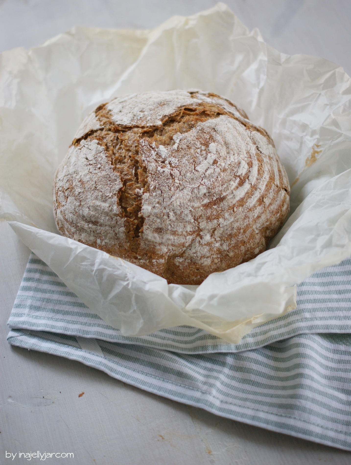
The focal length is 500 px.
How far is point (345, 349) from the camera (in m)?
0.44
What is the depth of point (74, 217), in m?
0.46
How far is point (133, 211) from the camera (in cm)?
43.8
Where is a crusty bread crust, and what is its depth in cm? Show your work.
Pixel: (172, 183)
Opposite edges: (57, 172), (287, 196)
Span in pixels = √((287 - 57)² + (196 - 172)²) = 231 px
Physical span ≈ 21.0 cm
Distance = focal length · physical span / span in pixels = 500 · 21.0 / 231 = 45.5 cm
